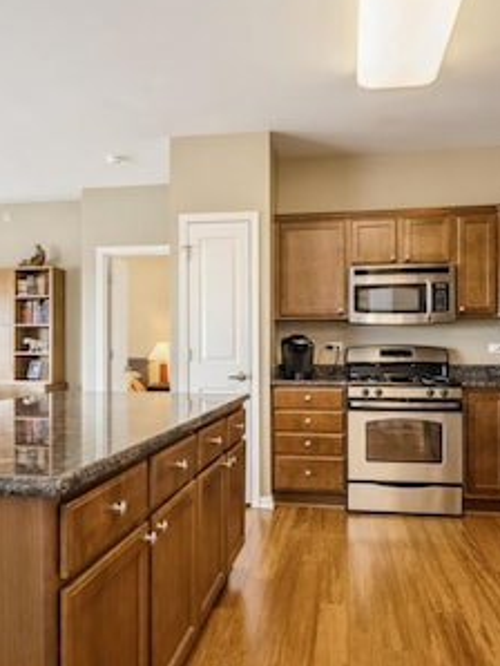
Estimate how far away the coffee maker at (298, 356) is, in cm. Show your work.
Edges: (296, 333), (296, 380)
Actual span: about 36.4 cm
Apparent span = 380 - 333 = 47 px
Focal length: about 610 px
Distance from the camera = focal length * actual span / apparent span = 610 * 36.4 / 47 = 472.4 cm
